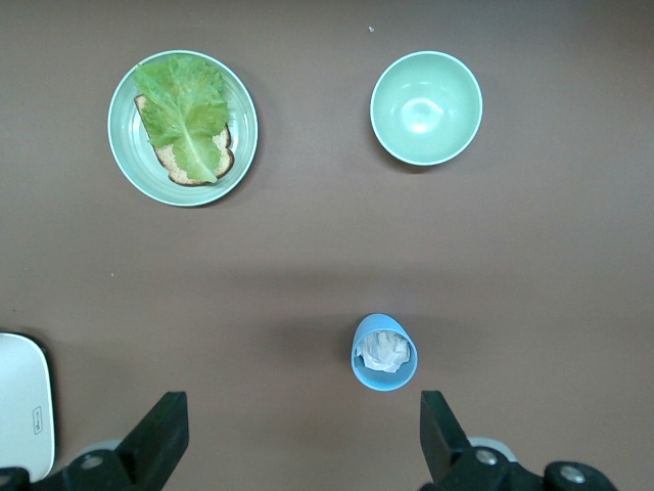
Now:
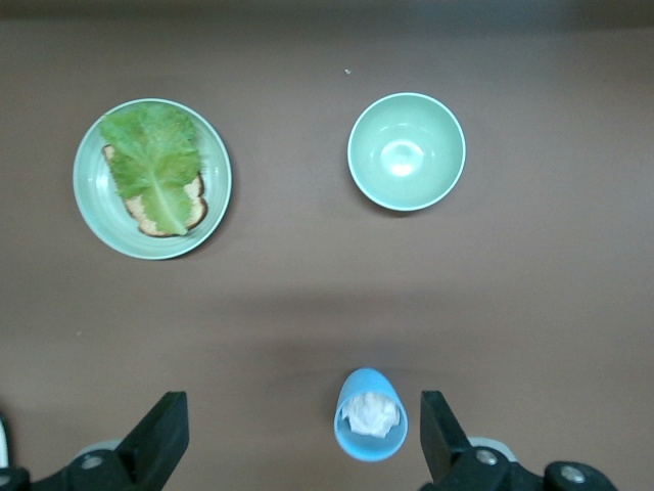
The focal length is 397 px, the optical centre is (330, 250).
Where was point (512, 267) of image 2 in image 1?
[519, 223]
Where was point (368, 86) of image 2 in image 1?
[391, 44]
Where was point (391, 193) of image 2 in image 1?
[410, 149]
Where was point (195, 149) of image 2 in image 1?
[224, 101]
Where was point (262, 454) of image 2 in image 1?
[280, 389]
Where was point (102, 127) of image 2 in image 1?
[135, 77]
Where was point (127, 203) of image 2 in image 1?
[158, 152]
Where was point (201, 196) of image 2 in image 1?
[228, 148]
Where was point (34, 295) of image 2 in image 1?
[70, 238]
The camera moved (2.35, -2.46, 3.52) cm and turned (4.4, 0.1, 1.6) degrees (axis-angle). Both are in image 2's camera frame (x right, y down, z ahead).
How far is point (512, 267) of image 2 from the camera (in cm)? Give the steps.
Same point in image 1: (519, 223)
Lens distortion: small
Corrected for the turn = (519, 223) rotated by (-4.4, -0.1, -1.6) degrees = (517, 248)
Shift in y = 248 − 267 = -19 px
Pixels from centre = 248 − 250 = -2 px
Depth = (focal length × move down − pixels from centre × move ahead) ÷ shift = (397 × (-2.46) − (-2) × 3.52) ÷ (-19) = (-976.62 − (-7.04)) ÷ (-19) = -969.58 ÷ (-19) = 51.0 cm
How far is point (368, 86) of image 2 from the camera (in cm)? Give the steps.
Same point in image 1: (391, 44)
Lens distortion: small
Corrected for the turn = (391, 44) rotated by (-4.4, -0.1, -1.6) degrees = (383, 80)
Shift in x = 383 − 368 = 15 px
Pixels from centre = 383 − 330 = 53 px
Depth = (focal length × move right − pixels from centre × move ahead) ÷ shift = (397 × 2.35 − 53 × 3.52) ÷ 15 = (932.95 − 186.56) ÷ 15 = 746.39 ÷ 15 = 49.8 cm
